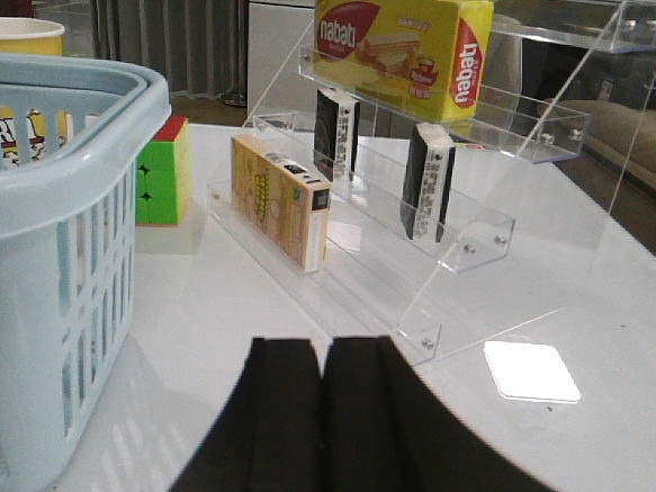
[INFO] the tissue at pixel <334, 130> camera distance: 48.2 centimetres
[INFO] straight-line distance the pale carton at pixel <281, 197> to the colour cube at pixel <164, 170>: 12.4 centimetres
[INFO] the colour cube at pixel <164, 170> depth estimate: 53.1 centimetres
